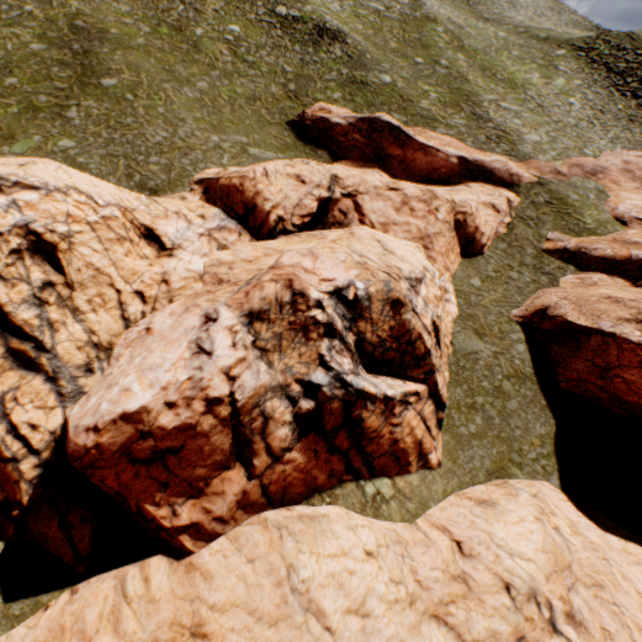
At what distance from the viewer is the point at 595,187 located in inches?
1262

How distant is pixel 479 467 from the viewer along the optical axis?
60.2 feet

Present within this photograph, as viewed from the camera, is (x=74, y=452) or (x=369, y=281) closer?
(x=74, y=452)

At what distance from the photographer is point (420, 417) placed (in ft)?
56.2

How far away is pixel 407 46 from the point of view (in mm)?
41002

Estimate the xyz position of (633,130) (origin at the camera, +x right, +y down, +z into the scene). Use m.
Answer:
(30.74, -18.84, 40.37)

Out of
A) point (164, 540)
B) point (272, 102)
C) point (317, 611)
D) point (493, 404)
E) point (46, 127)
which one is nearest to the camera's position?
point (317, 611)

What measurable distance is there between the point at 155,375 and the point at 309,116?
24.9 meters

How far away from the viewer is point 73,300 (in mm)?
15158

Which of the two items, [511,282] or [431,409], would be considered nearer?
[431,409]

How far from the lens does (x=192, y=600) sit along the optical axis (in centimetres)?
1185

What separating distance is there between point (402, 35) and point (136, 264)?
4092cm

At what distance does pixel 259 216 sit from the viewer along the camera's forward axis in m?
21.8

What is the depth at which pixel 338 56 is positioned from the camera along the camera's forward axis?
36429 millimetres

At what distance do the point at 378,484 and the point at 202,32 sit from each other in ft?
129

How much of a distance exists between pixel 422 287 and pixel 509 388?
7837mm

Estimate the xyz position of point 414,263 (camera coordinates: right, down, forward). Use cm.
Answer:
(425, -265, 1827)

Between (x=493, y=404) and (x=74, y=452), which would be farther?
(x=493, y=404)

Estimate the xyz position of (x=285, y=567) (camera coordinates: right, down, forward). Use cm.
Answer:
(-116, 781, 1253)

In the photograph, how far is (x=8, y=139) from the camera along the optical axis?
22909 millimetres

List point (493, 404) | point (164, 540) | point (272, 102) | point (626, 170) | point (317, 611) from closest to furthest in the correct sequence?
point (317, 611), point (164, 540), point (493, 404), point (272, 102), point (626, 170)

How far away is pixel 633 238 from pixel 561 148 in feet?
40.3

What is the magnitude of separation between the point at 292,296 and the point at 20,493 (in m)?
11.5
